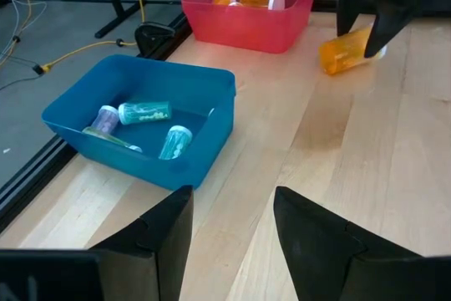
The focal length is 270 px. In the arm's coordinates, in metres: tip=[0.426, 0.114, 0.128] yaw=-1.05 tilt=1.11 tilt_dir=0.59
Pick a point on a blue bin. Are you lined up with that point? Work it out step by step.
Blue bin: pixel (208, 146)
Spot straight below the gripper: (249, 297)
Offset right in the image ≈ -0.025 m
Offset up in the image ≈ 0.125 m
Image right, in the arm's axes = (cos(yaw), sin(yaw)) = (cos(-1.05), sin(-1.05)) = (0.498, -0.867)
Image up, in the arm's axes = (-sin(yaw), cos(yaw)) = (0.867, 0.498)
Move = offset right · image right + offset up · image up = -0.025 · (0.498, -0.867) + 0.125 · (0.867, 0.498) = (0.096, 0.084) m
Target = tip + move = (0.426, 0.114) + (0.096, 0.084) = (0.522, 0.198) m
Distance to move = √(0.096² + 0.084²) = 0.128 m
Lined up (within 0.02 m)? 0.128 ≥ 0.02, so no
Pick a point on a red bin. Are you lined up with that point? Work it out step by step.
Red bin: pixel (250, 24)
Spot straight below the gripper: (249, 297)
Offset right in the image ≈ 0.039 m
Offset up in the image ≈ 0.350 m
Image right, in the arm's axes = (cos(yaw), sin(yaw)) = (cos(-1.05), sin(-1.05)) = (0.498, -0.867)
Image up, in the arm's axes = (-sin(yaw), cos(yaw)) = (0.867, 0.498)
Move = offset right · image right + offset up · image up = 0.039 · (0.498, -0.867) + 0.350 · (0.867, 0.498) = (0.323, 0.140) m
Target = tip + move = (0.426, 0.114) + (0.323, 0.140) = (0.749, 0.254) m
Distance to move = √(0.323² + 0.140²) = 0.352 m
Lined up (within 0.02 m)? 0.352 ≥ 0.02, so no
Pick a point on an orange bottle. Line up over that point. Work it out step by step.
Orange bottle: pixel (345, 51)
Spot straight below the gripper: (249, 297)
Offset right in the image ≈ 0.149 m
Offset up in the image ≈ 0.263 m
Image right, in the arm's axes = (cos(yaw), sin(yaw)) = (cos(-1.05), sin(-1.05)) = (0.498, -0.867)
Image up, in the arm's axes = (-sin(yaw), cos(yaw)) = (0.867, 0.498)
Move = offset right · image right + offset up · image up = 0.149 · (0.498, -0.867) + 0.263 · (0.867, 0.498) = (0.302, 0.002) m
Target = tip + move = (0.426, 0.114) + (0.302, 0.002) = (0.728, 0.116) m
Distance to move = √(0.302² + 0.002²) = 0.302 m
Lined up already (within 0.02 m)? 0.302 ≥ 0.02, so no
